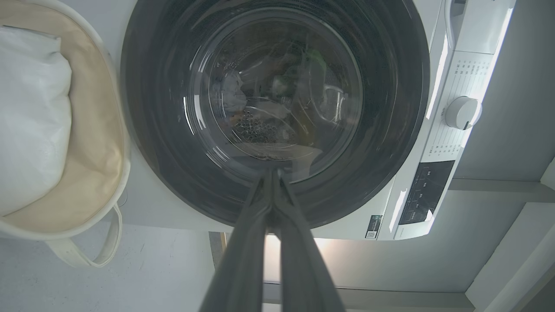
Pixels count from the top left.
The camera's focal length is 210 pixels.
farther object (the spot at pixel <374, 206> | the spot at pixel <446, 95>) ... The spot at pixel <374, 206>
Euclidean the spot at pixel <374, 206>–the spot at pixel <37, 127> ... 52.5cm
camera-to-spot at pixel <37, 127> distance ... 25.7cm
the spot at pixel <400, 194> distance from viewpoint ... 37.7cm
distance camera to the spot at pixel <479, 68> ... 26.5cm
the spot at pixel <471, 102> depth value ... 28.2cm
